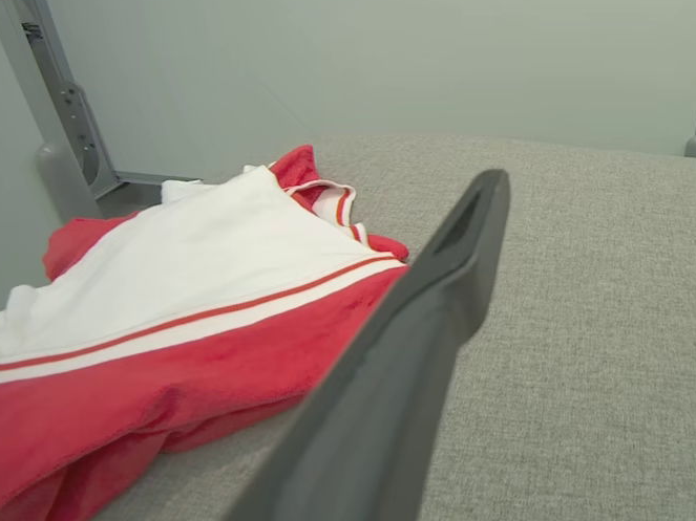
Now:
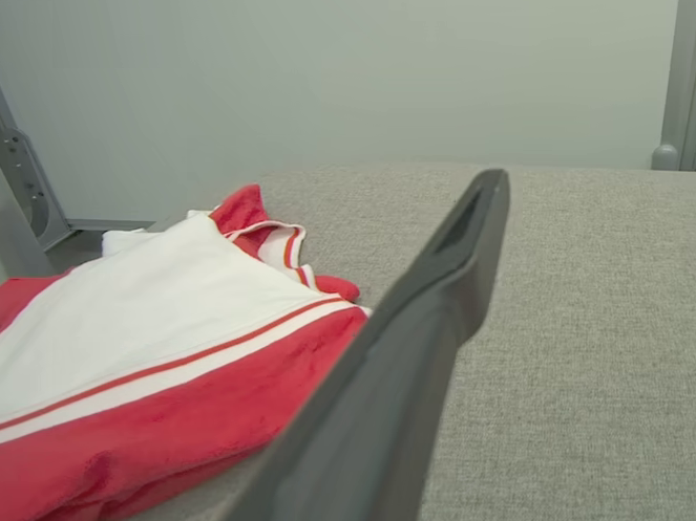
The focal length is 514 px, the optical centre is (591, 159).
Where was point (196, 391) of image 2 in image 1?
[258, 334]
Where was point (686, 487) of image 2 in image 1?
out of view
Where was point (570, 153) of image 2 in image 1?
[603, 138]
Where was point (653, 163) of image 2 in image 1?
[687, 152]
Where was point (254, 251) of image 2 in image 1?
[309, 207]
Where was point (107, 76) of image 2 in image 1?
[160, 35]
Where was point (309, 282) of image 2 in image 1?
[362, 240]
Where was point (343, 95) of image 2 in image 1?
[385, 67]
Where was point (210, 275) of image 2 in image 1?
[269, 226]
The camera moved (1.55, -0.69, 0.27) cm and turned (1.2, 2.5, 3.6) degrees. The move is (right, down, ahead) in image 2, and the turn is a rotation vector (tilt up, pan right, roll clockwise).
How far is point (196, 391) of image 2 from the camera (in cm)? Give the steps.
Same point in image 1: (258, 334)
Lens distortion: too large to triangulate
Depth by eye ≈ 19.4 cm
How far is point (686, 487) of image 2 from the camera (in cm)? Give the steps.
Same point in image 1: out of view, so can't triangulate
Depth by eye ≈ 20.0 cm
